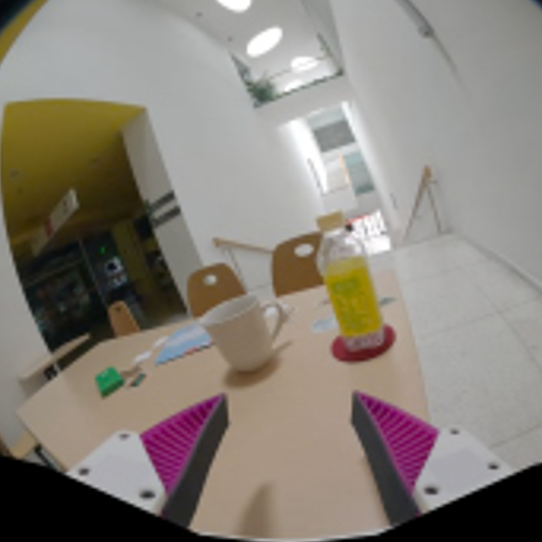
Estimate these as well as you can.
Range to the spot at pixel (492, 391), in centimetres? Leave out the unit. 97.1
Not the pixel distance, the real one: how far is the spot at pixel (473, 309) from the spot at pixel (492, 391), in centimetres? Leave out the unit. 95.4
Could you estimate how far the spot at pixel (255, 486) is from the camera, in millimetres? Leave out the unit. 227
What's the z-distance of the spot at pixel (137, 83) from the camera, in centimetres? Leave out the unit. 319.7
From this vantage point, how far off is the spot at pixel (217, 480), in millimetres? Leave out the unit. 250
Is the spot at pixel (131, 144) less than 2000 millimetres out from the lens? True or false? False
